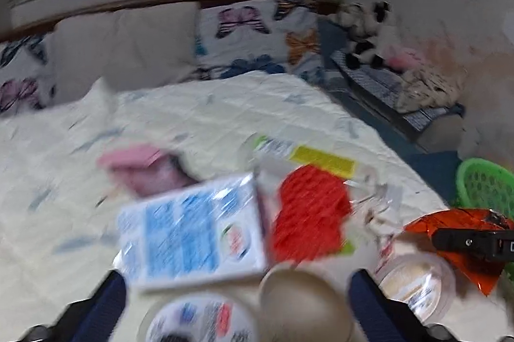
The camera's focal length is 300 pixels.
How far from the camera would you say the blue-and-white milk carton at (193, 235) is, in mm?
About 188mm.
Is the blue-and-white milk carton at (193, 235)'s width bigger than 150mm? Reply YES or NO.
NO.
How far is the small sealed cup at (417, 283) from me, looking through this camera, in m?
About 0.191m.
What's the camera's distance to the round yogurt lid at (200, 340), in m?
About 0.176m.
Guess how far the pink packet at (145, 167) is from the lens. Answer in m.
About 0.191m.
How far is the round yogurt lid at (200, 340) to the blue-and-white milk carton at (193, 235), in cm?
About 7.0cm.
